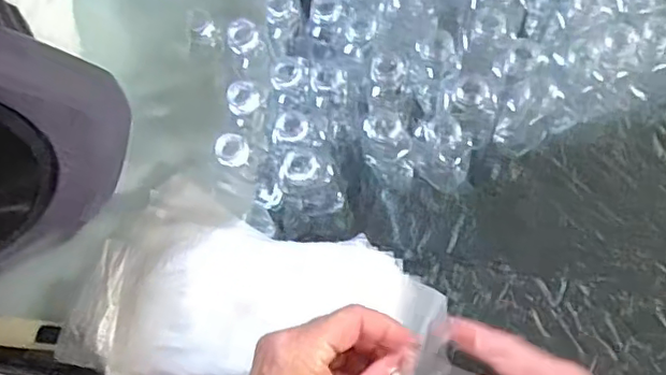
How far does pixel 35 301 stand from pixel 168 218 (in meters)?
0.14

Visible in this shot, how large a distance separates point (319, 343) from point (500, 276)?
0.17m

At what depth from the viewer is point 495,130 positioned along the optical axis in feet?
1.40

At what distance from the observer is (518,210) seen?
42.2cm

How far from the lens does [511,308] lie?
1.332ft

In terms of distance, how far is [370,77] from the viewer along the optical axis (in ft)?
1.38

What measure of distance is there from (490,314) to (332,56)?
0.20 metres

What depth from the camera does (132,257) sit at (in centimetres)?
40.2

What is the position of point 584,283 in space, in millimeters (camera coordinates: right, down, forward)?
(171, 65, 405)

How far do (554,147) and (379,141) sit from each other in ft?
0.40

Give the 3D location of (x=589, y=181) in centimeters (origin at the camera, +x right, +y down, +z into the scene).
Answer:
(18.0, -0.4, 42.5)

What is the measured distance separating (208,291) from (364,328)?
116mm

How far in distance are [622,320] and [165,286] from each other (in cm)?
29.6

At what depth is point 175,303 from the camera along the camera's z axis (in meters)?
0.39

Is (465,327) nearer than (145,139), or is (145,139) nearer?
(465,327)

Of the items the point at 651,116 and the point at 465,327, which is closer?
the point at 465,327

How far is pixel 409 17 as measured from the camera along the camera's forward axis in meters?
0.41

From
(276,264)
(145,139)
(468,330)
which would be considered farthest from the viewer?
(145,139)

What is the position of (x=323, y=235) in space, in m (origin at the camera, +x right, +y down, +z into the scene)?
(-0.005, 0.035, 0.441)

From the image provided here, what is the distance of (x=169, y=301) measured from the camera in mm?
389

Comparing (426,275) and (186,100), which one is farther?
(186,100)

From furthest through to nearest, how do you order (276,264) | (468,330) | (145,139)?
(145,139) > (276,264) > (468,330)

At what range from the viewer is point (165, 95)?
48.8 cm
